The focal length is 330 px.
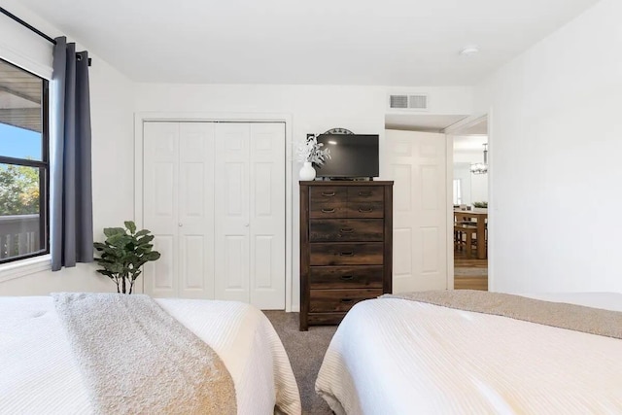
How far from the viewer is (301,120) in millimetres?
3365

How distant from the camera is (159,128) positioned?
335 cm

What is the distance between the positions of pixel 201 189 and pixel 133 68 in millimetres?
1230

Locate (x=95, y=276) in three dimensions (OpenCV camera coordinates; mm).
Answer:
(-1817, 582, 2764)

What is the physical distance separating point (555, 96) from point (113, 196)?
12.0 feet

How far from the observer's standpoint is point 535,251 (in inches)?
99.7

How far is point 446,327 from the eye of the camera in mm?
1175

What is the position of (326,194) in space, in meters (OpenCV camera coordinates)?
(0.13, -0.11, 2.89)

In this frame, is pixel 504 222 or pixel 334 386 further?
pixel 504 222

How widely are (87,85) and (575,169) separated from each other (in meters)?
3.46

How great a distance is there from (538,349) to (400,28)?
206 centimetres

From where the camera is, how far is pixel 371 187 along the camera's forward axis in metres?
2.93

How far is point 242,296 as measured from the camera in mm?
3424

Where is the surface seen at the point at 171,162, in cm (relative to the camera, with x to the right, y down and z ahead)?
(-143, -46, 336)

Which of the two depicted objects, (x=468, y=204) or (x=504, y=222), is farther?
(x=468, y=204)

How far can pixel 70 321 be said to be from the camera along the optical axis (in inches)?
44.7

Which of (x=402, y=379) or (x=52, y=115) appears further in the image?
(x=52, y=115)

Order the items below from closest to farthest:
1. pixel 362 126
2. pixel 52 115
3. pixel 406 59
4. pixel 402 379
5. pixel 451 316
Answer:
pixel 402 379, pixel 451 316, pixel 52 115, pixel 406 59, pixel 362 126

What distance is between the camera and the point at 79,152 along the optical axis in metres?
2.39

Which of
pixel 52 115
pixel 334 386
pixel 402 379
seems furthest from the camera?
pixel 52 115

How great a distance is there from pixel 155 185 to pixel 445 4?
2.94m

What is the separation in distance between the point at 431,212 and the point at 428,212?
0.13 ft

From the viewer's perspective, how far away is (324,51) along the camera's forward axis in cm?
258
